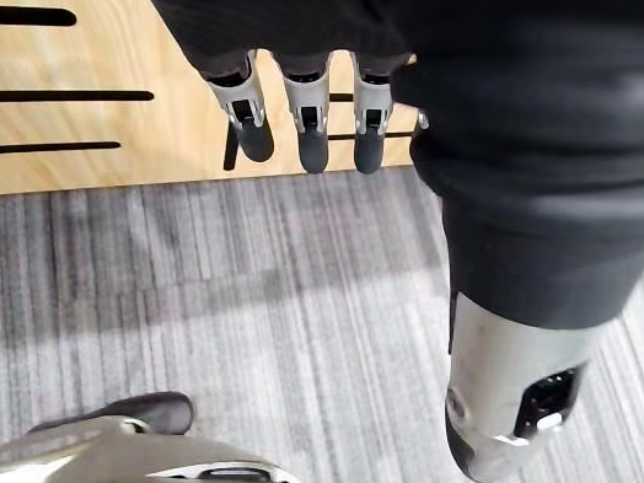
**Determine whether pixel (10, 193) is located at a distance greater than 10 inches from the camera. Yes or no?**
Yes

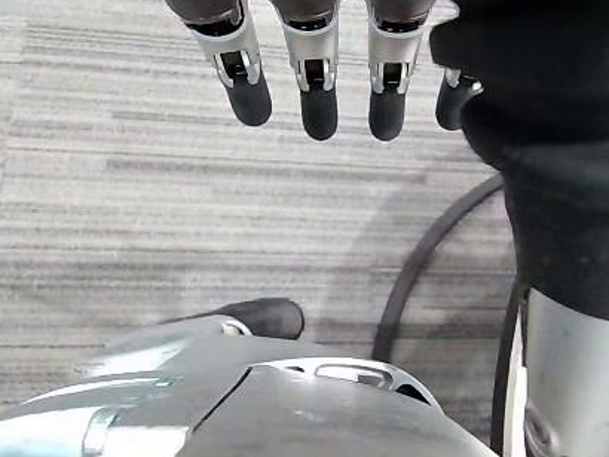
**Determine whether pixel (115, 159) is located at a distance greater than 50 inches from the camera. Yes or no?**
No

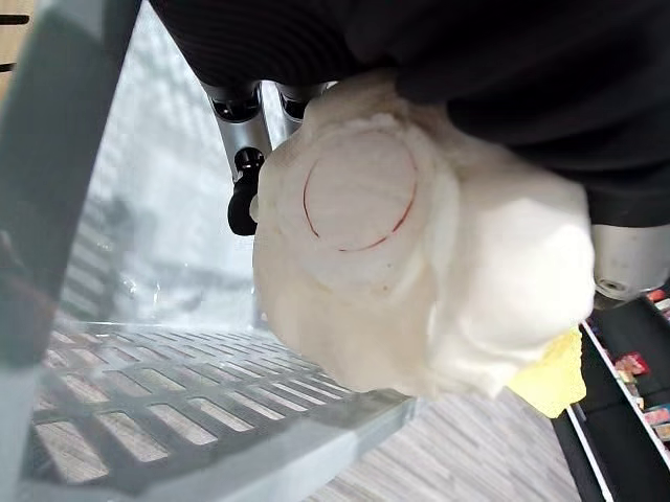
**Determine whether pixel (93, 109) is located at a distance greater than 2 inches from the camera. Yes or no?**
Yes

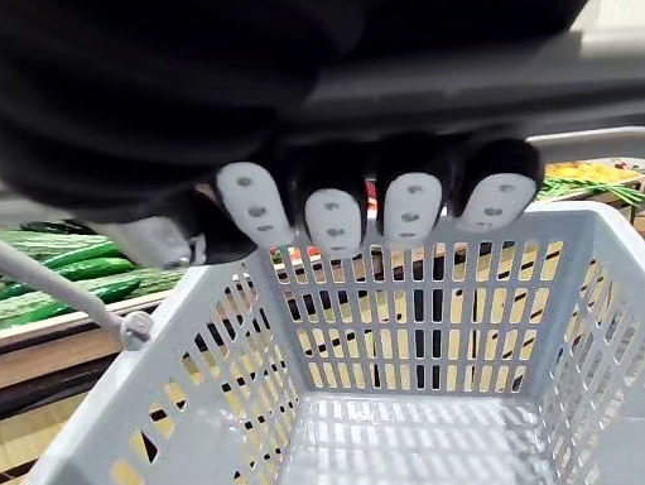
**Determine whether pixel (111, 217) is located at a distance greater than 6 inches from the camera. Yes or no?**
No

